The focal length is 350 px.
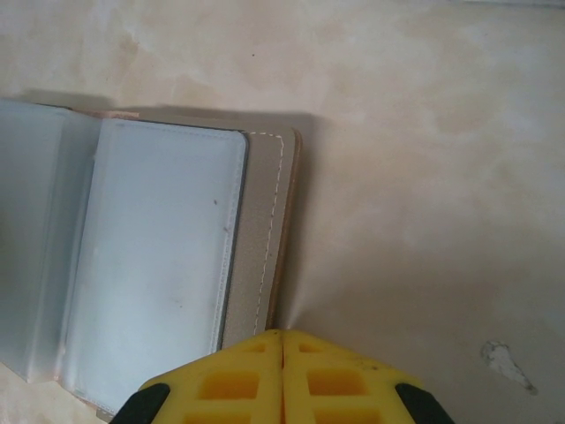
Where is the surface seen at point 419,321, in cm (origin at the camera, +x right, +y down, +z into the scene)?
(3.2, 2.5, 8.1)

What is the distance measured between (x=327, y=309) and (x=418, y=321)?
2.2 centimetres

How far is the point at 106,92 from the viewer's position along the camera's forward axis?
129mm

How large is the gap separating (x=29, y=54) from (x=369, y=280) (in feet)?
0.56

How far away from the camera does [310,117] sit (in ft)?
0.31

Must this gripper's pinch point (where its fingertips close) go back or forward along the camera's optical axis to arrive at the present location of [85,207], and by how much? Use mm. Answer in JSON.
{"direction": "forward", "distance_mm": 25}

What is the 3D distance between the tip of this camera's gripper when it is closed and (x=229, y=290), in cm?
2.1

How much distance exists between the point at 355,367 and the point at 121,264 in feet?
0.25

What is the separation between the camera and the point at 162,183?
0.335ft

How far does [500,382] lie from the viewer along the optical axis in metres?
0.07

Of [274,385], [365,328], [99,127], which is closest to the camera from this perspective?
[274,385]

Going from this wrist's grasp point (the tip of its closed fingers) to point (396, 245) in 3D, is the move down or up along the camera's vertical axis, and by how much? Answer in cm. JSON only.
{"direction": "up", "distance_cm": 2.8}

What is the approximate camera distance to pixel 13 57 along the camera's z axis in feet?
0.51

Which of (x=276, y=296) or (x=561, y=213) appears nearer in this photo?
(x=561, y=213)

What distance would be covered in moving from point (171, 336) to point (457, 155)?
89 millimetres

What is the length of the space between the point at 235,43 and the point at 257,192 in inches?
1.93

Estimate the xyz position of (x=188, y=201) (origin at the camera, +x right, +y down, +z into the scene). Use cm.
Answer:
(-2.7, -0.4, 9.8)

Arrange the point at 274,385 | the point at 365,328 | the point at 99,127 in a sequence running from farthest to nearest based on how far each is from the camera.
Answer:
1. the point at 99,127
2. the point at 365,328
3. the point at 274,385

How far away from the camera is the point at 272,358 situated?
2.89 inches

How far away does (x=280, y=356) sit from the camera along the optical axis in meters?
0.07

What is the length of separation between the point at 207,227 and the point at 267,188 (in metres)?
0.02

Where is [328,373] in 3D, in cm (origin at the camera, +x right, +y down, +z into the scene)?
(0.9, 3.2, 7.0)

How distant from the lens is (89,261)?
11.4 centimetres

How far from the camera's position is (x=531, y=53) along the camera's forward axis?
0.241 ft

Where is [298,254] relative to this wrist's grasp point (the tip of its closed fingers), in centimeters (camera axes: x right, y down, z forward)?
(0.4, -2.5, 0.1)

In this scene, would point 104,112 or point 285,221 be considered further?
point 104,112
